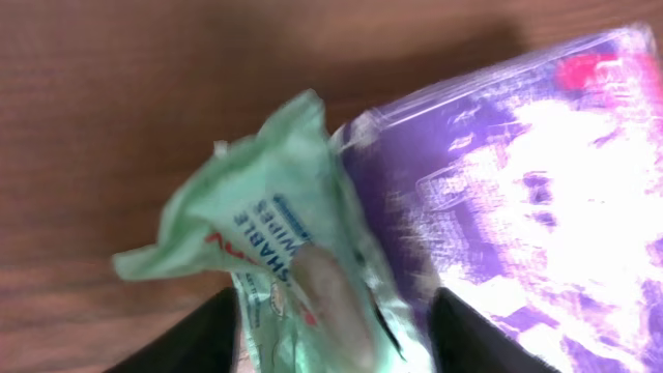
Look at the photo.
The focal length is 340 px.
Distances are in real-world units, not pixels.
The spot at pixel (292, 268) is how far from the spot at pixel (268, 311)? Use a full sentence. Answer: Measured point to point, the spot at pixel (268, 311) and the spot at pixel (292, 268) are 4 cm apart.
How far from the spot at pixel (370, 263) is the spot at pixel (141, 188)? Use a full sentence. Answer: In the real scene, the spot at pixel (141, 188) and the spot at pixel (370, 263) are separated by 9 cm, point to point.
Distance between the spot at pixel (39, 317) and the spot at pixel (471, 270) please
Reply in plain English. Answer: Straight-line distance, the spot at pixel (39, 317) to the spot at pixel (471, 270): 14 cm.
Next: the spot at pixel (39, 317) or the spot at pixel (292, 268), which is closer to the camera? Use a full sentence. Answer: Of the two, the spot at pixel (39, 317) and the spot at pixel (292, 268), the one nearest the camera is the spot at pixel (292, 268).
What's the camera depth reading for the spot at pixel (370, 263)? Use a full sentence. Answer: From the viewpoint of this photo, the spot at pixel (370, 263) is 10 cm away.
